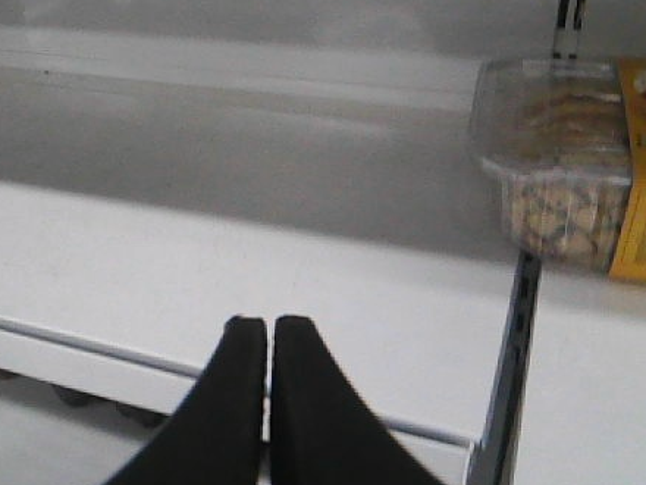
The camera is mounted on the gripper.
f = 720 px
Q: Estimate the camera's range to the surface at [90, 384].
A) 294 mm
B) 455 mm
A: B
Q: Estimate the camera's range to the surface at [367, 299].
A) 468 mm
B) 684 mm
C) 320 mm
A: A
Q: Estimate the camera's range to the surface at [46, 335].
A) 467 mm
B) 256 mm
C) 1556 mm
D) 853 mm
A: A
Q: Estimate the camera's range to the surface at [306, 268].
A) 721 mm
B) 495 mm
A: B
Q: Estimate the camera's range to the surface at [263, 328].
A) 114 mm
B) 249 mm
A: A
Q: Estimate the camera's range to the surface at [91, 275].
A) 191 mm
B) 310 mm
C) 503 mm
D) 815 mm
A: C
